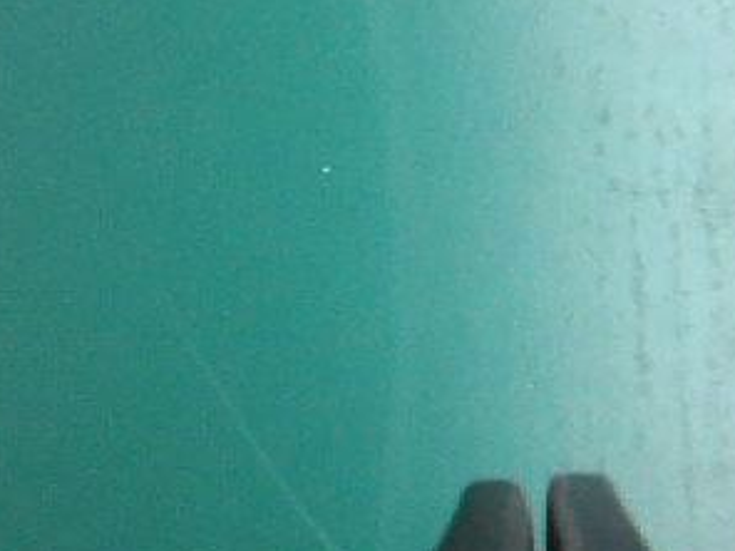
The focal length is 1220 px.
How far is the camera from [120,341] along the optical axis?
0.34 m

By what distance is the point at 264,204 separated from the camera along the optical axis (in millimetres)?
343

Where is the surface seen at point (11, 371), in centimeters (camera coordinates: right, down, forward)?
(-9.3, 2.5, 34.3)

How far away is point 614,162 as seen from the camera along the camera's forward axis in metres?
0.33

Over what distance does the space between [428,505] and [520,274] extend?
2.56 inches

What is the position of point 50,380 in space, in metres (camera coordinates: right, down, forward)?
(-0.082, 0.028, 0.340)

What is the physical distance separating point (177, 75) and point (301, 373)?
0.09 meters

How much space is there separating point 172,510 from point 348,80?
125mm

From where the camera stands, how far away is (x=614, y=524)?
10.3 centimetres

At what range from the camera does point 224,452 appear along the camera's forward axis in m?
0.33

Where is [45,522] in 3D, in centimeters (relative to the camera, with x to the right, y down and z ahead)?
(-8.1, 6.3, 33.1)

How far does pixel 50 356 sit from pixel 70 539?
49 millimetres

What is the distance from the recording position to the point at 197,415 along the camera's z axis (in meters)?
0.33

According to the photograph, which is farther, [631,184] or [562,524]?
[631,184]

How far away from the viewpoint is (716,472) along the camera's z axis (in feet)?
1.00

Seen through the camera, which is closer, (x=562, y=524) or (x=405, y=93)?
(x=562, y=524)

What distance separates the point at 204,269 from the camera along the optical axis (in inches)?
13.43

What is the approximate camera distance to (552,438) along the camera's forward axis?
31.5cm

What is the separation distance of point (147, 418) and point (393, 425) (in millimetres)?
65

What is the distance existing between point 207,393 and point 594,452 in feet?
0.34
